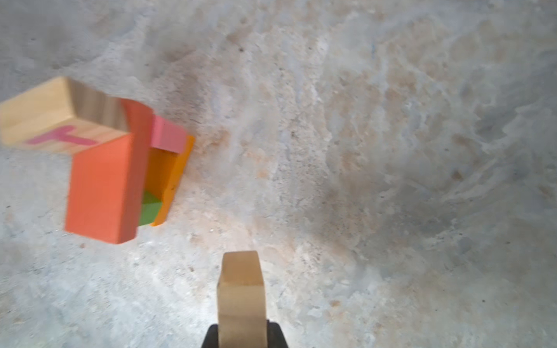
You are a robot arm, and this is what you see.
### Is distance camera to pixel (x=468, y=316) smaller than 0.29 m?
yep

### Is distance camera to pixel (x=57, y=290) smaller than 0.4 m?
yep

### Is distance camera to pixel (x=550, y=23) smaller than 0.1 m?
nope

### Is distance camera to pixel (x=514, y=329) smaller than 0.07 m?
nope

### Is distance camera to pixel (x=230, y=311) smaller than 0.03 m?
nope

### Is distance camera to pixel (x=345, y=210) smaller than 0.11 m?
nope

